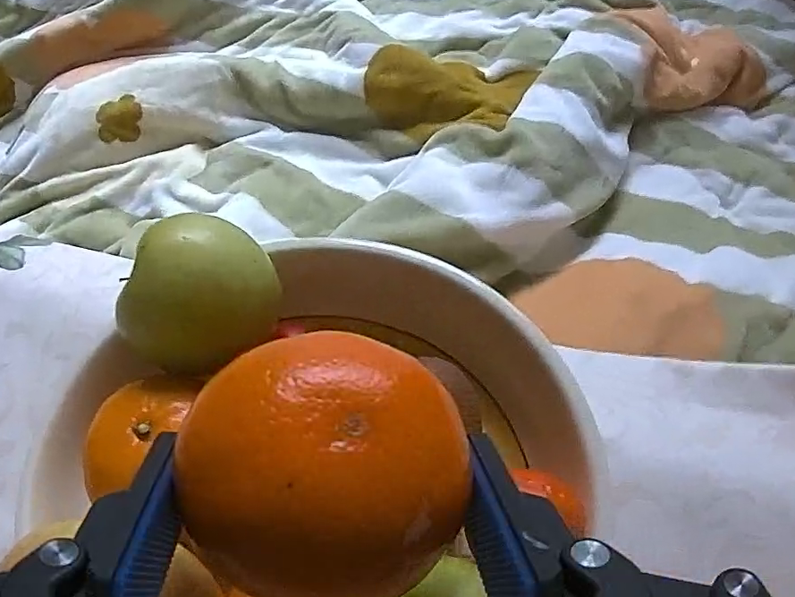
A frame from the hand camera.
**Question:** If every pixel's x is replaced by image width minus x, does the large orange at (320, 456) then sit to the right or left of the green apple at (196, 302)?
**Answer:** Left.

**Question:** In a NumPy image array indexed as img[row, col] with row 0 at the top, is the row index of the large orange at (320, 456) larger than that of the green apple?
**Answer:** Yes.

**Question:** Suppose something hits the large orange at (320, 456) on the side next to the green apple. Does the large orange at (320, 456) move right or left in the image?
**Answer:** Right.

